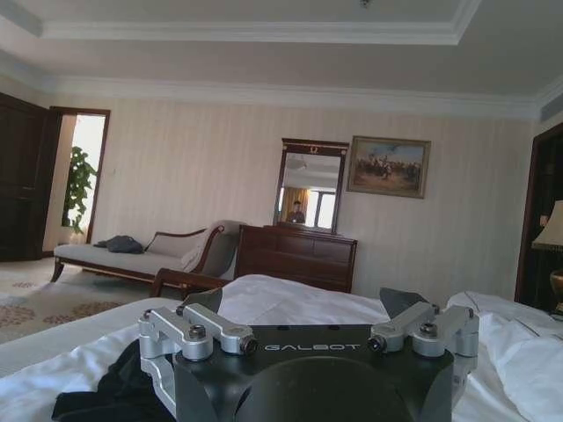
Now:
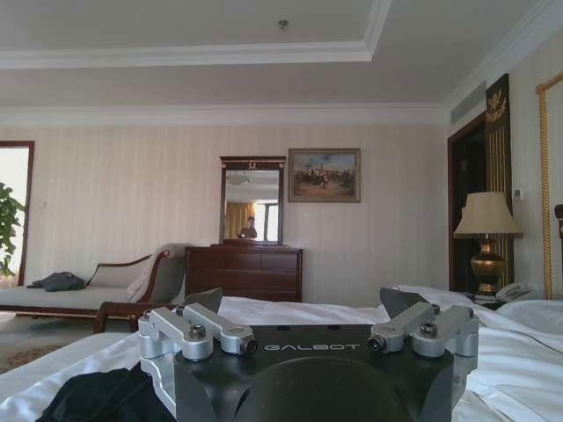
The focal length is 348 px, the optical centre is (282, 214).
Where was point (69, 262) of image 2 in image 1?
[131, 227]
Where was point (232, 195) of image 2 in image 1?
[289, 179]
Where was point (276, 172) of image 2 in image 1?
[338, 159]
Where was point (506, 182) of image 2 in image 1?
out of view
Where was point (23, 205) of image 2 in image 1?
[95, 170]
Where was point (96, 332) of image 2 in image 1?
[152, 296]
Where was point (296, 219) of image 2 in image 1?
[353, 209]
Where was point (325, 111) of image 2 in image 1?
[397, 98]
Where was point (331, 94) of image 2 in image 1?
[405, 80]
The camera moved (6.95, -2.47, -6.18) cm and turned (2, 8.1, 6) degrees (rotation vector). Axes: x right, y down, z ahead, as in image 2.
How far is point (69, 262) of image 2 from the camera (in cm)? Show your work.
Same point in image 1: (131, 227)
Lens distortion: small
With the camera's turn undone = (131, 227) rotated by (-2, -8.1, -6) degrees = (71, 260)
Parallax in x = 71 − 69 = 2 px, too small to triangulate
Depth by eye ≈ 391.7 cm
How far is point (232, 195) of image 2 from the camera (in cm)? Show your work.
Same point in image 1: (289, 179)
Lens distortion: small
With the camera's turn undone = (289, 179) rotated by (-2, -8.1, -6) degrees = (237, 193)
Parallax in x = 237 − 232 = 5 px, too small to triangulate
Depth by eye ≈ 382.1 cm
